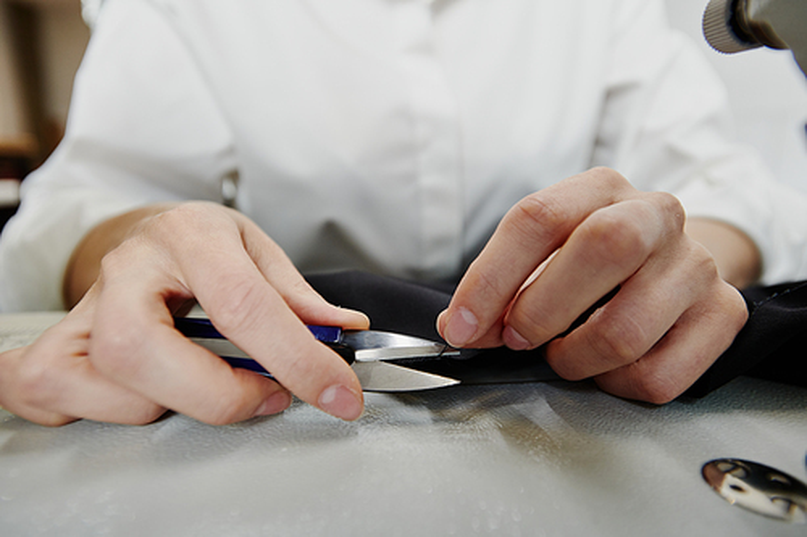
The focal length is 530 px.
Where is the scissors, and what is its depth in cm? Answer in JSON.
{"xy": [349, 350], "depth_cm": 16.9}
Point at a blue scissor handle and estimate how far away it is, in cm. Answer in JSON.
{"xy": [252, 365], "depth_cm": 16.5}
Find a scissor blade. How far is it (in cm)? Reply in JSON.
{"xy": [393, 345], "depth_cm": 17.4}
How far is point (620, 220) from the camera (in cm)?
15.3
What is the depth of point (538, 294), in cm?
16.5
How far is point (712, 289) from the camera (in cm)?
18.2
